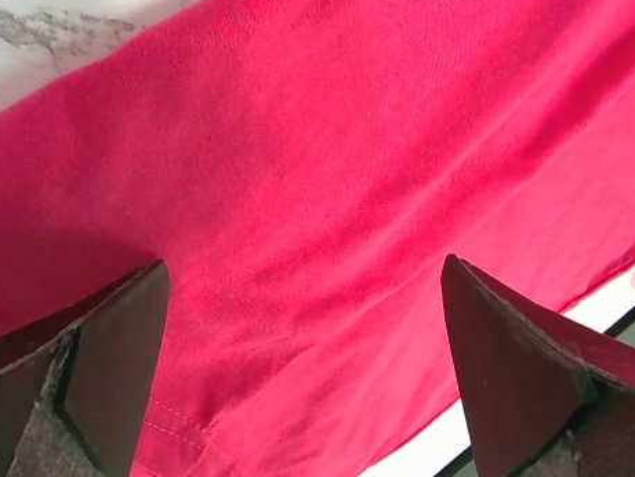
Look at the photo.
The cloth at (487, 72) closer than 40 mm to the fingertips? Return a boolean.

False

